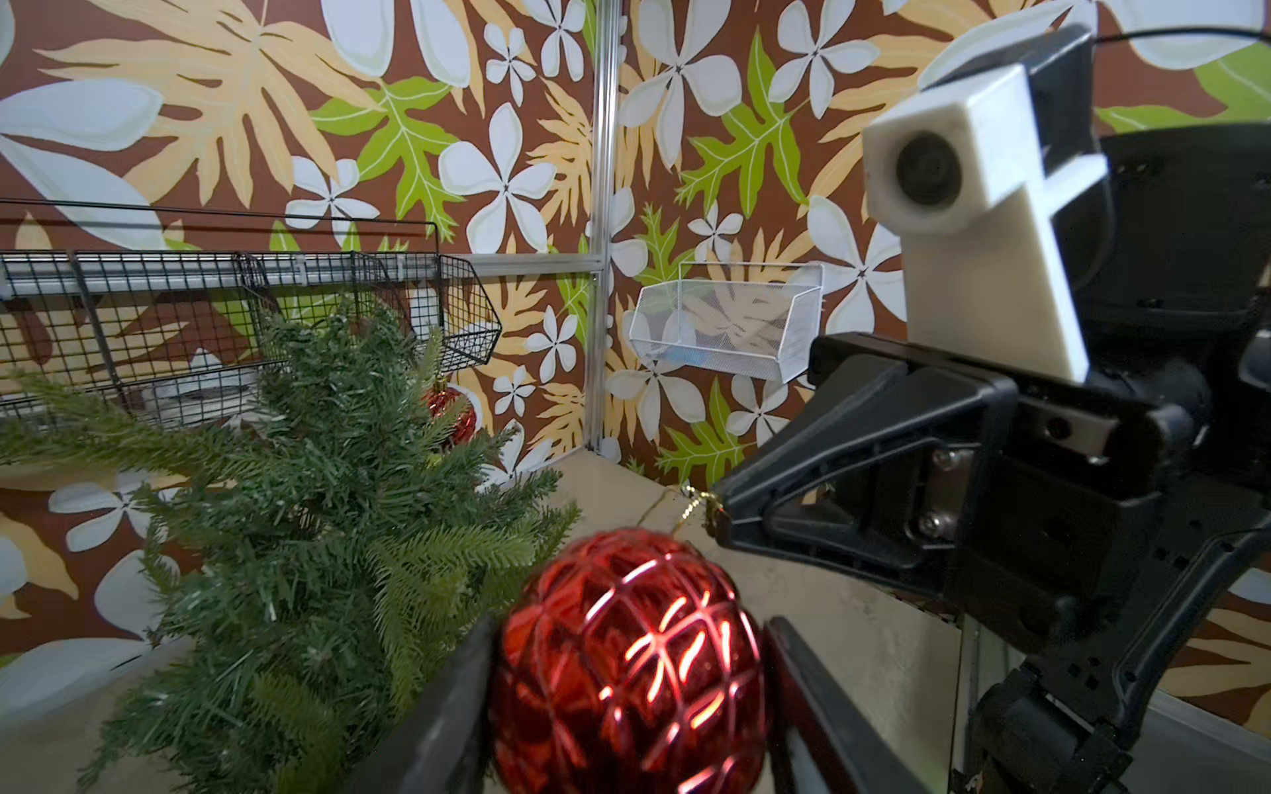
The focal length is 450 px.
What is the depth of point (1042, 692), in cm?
36.0
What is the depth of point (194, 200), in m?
0.45
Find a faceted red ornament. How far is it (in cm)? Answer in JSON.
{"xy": [629, 671], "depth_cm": 6.9}
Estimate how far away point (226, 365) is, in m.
0.50
